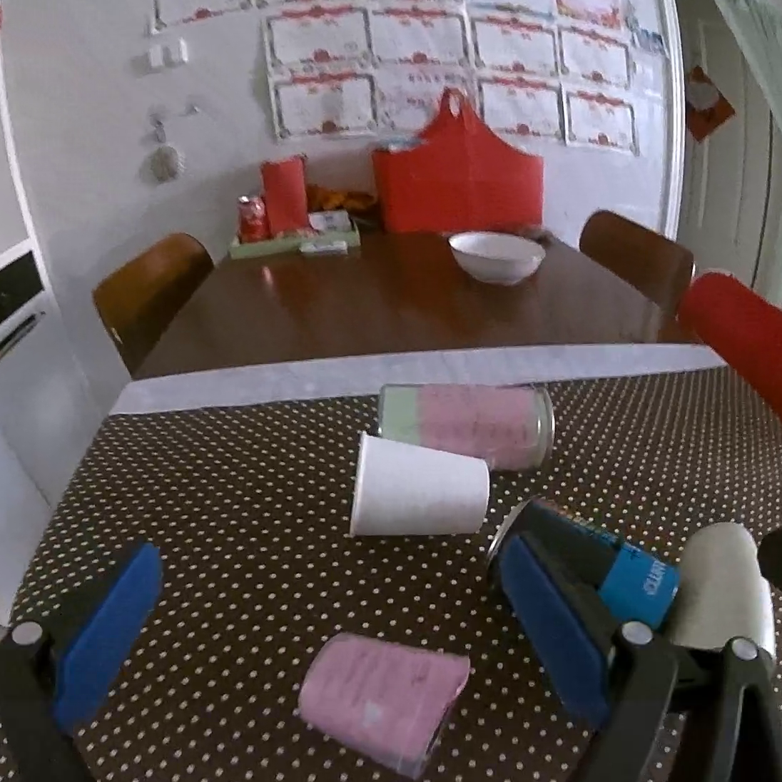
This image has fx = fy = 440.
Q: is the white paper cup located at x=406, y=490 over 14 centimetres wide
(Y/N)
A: N
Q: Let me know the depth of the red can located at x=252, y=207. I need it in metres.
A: 0.96 metres
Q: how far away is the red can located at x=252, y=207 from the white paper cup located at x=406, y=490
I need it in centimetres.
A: 91 centimetres
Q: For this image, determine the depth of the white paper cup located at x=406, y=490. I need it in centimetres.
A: 27 centimetres
